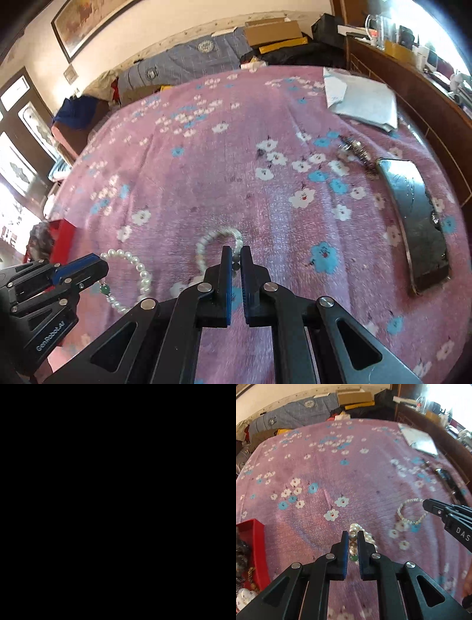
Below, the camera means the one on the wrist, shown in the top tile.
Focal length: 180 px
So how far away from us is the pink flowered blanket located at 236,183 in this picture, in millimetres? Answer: 202 mm
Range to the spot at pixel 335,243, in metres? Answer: 0.140 m
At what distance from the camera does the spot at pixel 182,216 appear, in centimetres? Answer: 19.6 cm
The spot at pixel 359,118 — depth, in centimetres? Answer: 20.9 cm
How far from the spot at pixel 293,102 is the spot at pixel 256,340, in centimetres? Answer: 34.0 cm
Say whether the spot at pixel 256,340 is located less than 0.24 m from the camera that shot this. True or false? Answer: true
